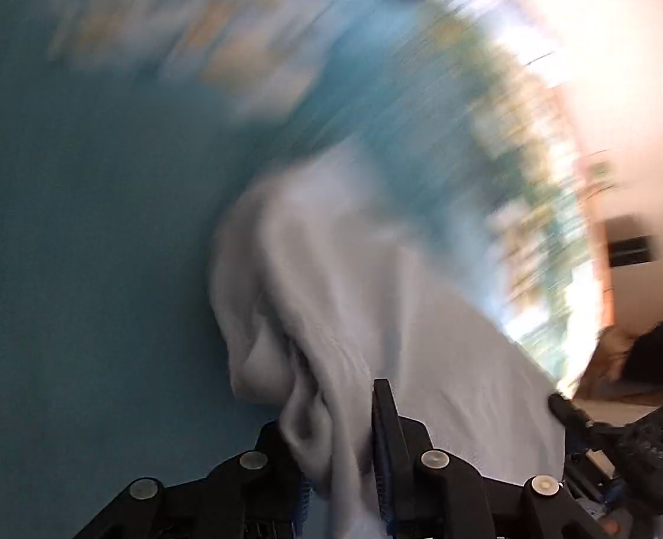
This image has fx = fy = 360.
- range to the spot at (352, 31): 26 cm.
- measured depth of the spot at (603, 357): 162 cm.
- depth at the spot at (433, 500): 7 cm.
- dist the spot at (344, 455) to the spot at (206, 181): 14 cm.
